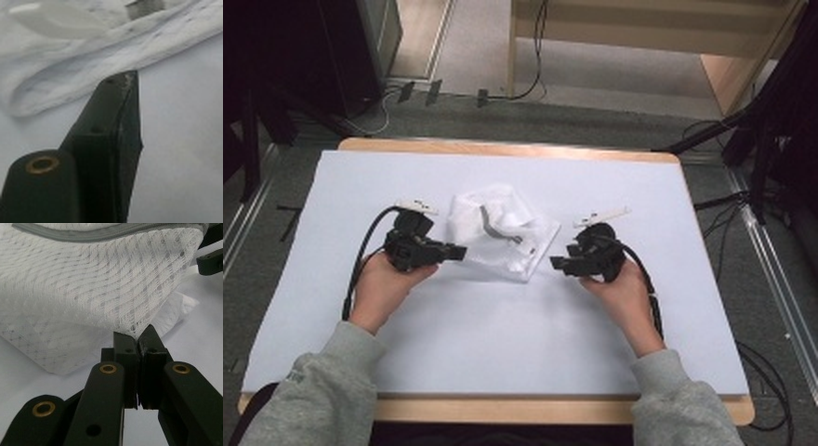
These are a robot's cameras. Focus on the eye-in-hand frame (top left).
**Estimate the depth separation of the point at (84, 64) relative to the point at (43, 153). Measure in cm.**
6.6 cm.

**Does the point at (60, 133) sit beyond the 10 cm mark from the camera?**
Yes.

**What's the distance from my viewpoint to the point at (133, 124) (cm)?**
9.4 cm.

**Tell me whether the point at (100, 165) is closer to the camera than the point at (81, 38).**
Yes.

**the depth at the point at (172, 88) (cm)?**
13.4 cm.

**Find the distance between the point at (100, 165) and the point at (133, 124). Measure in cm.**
2.0 cm.

